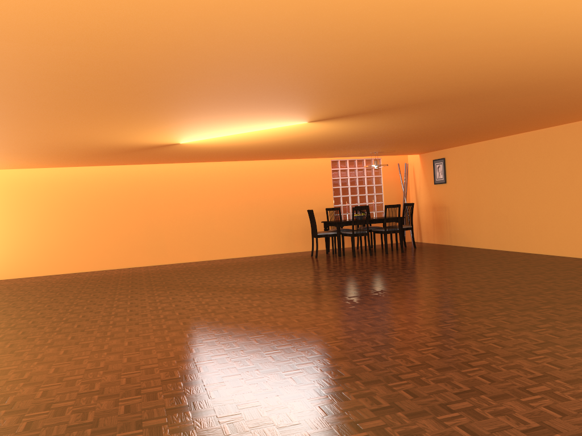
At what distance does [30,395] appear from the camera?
2.64 m

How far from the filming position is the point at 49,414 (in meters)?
2.36

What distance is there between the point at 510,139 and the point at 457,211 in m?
1.71

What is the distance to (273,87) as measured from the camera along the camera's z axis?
3434 mm

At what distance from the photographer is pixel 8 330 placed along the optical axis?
4.27 m

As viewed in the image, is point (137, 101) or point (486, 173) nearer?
point (137, 101)

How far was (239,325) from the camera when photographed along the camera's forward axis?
3.92 metres

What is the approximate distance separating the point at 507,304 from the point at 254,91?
259 centimetres

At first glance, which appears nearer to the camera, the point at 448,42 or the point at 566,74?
the point at 448,42

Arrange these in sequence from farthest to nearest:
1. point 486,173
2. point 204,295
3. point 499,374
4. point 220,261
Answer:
point 220,261
point 486,173
point 204,295
point 499,374

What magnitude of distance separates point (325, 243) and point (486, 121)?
379cm

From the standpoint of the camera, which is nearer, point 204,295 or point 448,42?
point 448,42

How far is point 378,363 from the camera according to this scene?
280cm

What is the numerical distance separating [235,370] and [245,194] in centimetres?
651

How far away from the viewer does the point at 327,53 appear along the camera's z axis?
8.94 feet

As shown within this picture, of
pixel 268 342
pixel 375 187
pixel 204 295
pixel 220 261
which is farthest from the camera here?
pixel 375 187

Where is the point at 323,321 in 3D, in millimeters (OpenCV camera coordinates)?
(250, 794, 3858)

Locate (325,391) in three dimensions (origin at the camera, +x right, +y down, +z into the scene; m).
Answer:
(0.17, 0.84, 2.43)

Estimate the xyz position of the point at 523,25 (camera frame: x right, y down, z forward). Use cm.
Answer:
(114, -94, 247)

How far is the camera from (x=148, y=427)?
215 cm

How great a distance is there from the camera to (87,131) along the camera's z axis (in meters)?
4.75

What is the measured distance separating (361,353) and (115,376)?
143 centimetres

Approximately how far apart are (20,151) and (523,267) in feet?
19.7
